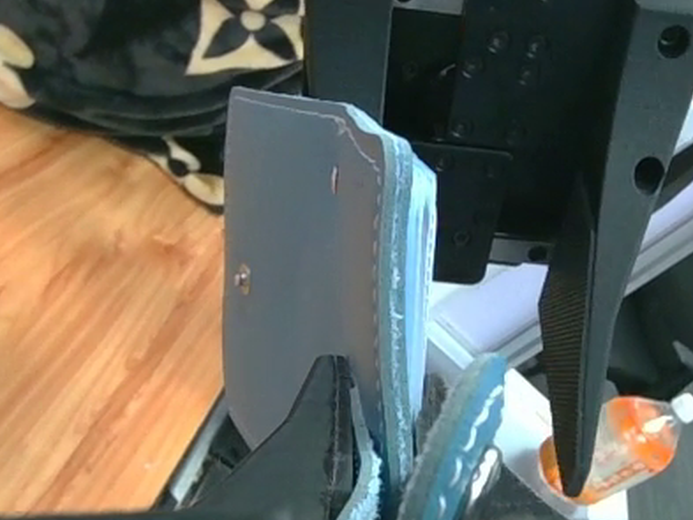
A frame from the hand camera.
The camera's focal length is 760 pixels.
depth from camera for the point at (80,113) Close to 0.707 metres.
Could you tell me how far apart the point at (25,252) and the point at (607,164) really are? 0.544 metres
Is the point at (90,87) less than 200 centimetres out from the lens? Yes.
